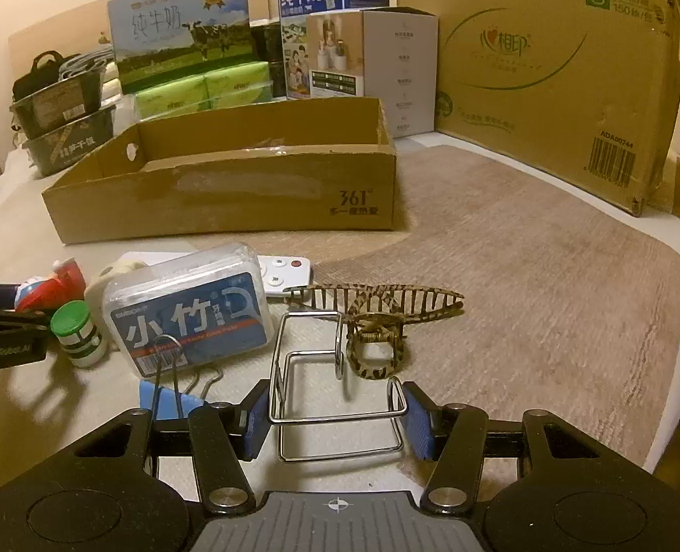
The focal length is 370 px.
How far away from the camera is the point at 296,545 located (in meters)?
0.044

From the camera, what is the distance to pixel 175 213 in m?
0.285

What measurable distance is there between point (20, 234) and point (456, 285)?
504 mm

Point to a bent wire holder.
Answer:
(339,404)

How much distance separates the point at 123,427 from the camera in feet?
0.244

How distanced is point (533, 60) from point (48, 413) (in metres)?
0.546

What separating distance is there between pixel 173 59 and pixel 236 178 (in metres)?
0.498

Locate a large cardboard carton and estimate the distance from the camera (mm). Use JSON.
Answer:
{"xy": [548, 75], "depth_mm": 331}

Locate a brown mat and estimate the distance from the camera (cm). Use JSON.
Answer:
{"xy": [513, 264], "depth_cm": 25.5}

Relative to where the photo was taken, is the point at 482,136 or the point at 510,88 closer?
the point at 510,88

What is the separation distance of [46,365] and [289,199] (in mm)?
216

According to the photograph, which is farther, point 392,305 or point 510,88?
point 510,88

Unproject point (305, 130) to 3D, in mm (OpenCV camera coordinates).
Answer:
(-43, -183, 441)

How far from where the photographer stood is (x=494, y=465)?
131mm

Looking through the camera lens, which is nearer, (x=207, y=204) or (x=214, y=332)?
(x=214, y=332)

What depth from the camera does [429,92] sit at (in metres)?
0.469

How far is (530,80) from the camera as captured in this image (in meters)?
0.353

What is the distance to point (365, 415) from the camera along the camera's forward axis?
16.2cm

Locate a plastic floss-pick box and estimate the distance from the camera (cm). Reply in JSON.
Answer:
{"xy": [189, 309], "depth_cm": 17.0}

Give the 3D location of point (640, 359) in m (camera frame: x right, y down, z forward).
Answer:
(0.188, 0.048, 0.173)

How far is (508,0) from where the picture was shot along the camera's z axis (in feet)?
1.036
